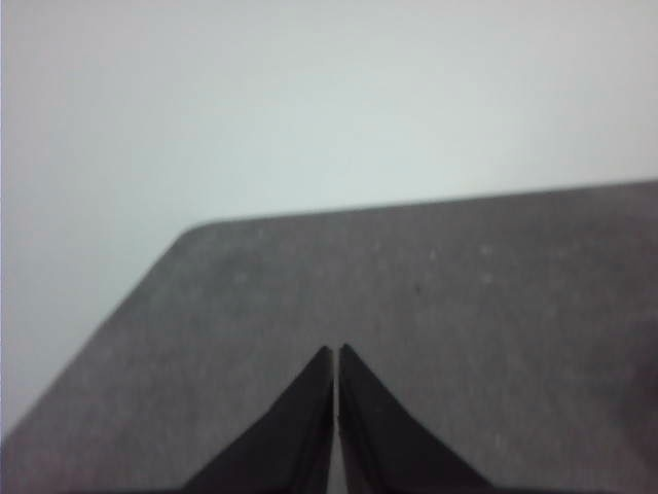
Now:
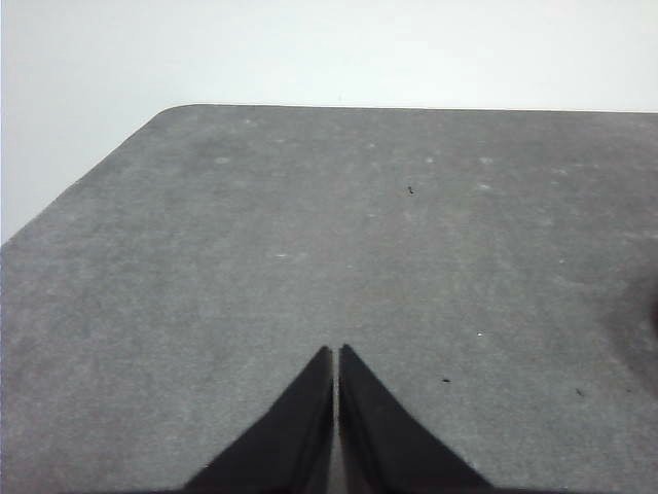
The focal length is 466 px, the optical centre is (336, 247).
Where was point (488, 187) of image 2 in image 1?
[491, 279]
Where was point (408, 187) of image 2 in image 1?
[415, 287]
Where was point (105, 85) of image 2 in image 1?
[132, 217]
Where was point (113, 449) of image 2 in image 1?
out of view
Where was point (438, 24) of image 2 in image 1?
[425, 129]
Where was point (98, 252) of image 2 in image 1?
[131, 387]
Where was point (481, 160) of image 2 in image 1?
[482, 250]
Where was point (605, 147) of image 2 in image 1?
[600, 224]
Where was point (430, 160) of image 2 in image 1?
[433, 255]
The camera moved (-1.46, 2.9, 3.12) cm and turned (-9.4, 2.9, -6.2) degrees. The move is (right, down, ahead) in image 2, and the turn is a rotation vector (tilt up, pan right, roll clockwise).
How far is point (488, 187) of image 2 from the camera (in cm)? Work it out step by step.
Match in image 1: (491, 279)
Lens distortion: small
Corrected for the turn = (491, 279) rotated by (9.4, -2.9, 6.2) degrees = (465, 218)
Parallax in y = 218 - 187 = 31 px
Pixels from centre = 218 - 247 = -29 px
Depth = (focal length * move down - pixels from centre * move ahead) / parallax = (466 * 2.9 - (-29) * 3.12) / 31 = (1351.4 - (-90.48)) / 31 = 1441.88 / 31 = 46.5 cm
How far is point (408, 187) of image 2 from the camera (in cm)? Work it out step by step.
Match in image 1: (415, 287)
Lens distortion: small
Corrected for the turn = (415, 287) rotated by (9.4, -2.9, 6.2) degrees = (390, 217)
Parallax in y = 217 - 187 = 30 px
Pixels from centre = 217 - 247 = -30 px
Depth = (focal length * move down - pixels from centre * move ahead) / parallax = (466 * 2.9 - (-30) * 3.12) / 30 = (1351.4 - (-93.6)) / 30 = 1445 / 30 = 48.2 cm
